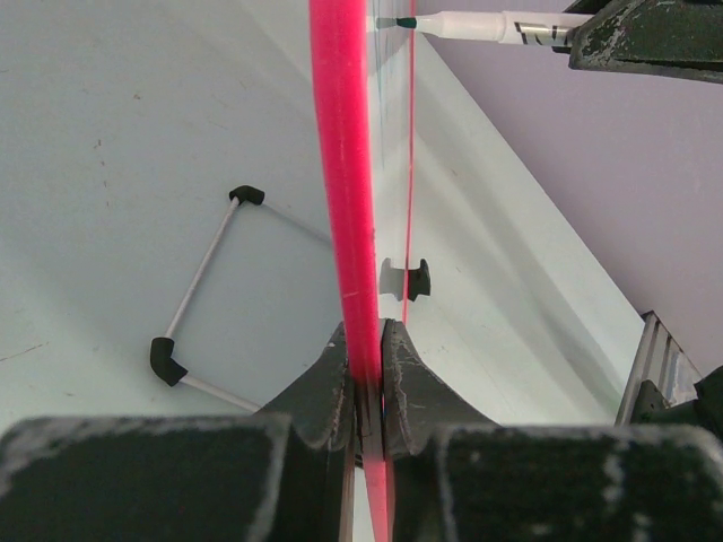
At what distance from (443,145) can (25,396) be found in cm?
51.7

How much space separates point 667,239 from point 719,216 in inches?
2.86

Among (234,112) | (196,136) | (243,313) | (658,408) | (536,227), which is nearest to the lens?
(243,313)

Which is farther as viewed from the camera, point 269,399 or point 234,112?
point 234,112

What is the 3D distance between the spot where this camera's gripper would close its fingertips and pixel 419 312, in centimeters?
25.8

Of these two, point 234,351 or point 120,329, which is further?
point 234,351

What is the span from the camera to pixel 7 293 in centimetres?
22.9

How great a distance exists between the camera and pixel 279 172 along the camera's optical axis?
15.34 inches

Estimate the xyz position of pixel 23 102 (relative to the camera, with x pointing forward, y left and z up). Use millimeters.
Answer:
(287, 196, 98)

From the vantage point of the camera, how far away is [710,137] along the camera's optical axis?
0.638 metres

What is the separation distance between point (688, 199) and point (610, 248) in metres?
0.130

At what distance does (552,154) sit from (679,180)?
0.183 metres

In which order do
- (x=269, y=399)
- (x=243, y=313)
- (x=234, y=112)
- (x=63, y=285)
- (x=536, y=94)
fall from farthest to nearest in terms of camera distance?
(x=536, y=94)
(x=234, y=112)
(x=243, y=313)
(x=269, y=399)
(x=63, y=285)

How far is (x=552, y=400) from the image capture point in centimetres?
45.8

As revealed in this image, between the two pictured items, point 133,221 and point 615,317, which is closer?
point 133,221

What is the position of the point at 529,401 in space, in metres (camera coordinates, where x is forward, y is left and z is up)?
(0.432, -0.151, -0.118)

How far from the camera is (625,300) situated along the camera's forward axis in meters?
0.726

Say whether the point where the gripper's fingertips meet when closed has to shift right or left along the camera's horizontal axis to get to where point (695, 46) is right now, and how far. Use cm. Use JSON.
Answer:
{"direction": "right", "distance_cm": 10.7}

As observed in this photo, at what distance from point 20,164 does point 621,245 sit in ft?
2.519

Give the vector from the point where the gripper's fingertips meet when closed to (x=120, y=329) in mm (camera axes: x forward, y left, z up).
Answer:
(102, 127, -11)

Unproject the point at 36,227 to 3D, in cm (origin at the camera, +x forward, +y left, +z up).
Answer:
(25.4, 16.7, 2.2)

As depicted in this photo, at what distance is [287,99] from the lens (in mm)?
451

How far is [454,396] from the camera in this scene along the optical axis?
87 millimetres

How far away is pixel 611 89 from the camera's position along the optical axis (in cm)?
68.7

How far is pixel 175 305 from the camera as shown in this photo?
0.277m

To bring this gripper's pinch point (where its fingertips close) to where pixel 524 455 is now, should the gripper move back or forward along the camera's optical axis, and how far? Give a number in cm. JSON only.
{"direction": "back", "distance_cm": 11.7}

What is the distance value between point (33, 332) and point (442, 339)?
28.3 centimetres
